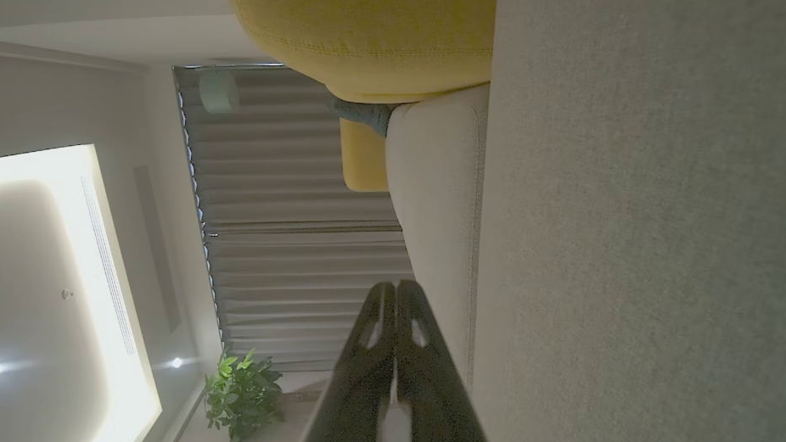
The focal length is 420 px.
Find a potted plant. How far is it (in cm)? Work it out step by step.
Location: (242, 389)
Endpoints: (207, 423), (275, 370)
Size in pixels = √((275 - 207)² + (423 - 370)²) = 86 px
Physical size ≈ 73.6 cm
Depth = focal length × physical size / size in pixels = 420 × 73.6 / 86 = 359.4 cm
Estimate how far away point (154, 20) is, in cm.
168.2
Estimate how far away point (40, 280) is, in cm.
258.2
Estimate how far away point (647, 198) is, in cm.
16.7
